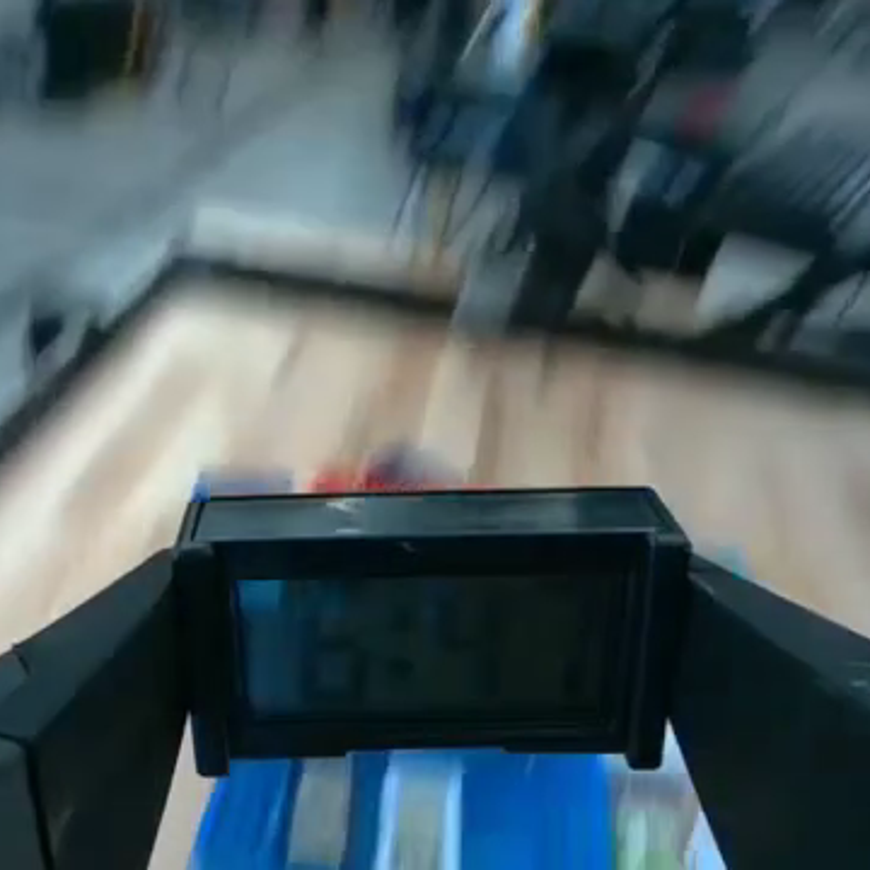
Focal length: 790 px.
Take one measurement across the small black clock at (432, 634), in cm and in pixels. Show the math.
Actual size ≈ 3.3 cm
Endpoints: (429, 492), (436, 748)
Size in the image = √((436 - 429)² + (748 - 492)²) = 256 px
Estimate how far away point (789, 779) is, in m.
0.074
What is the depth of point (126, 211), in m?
3.214
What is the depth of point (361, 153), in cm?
387.3
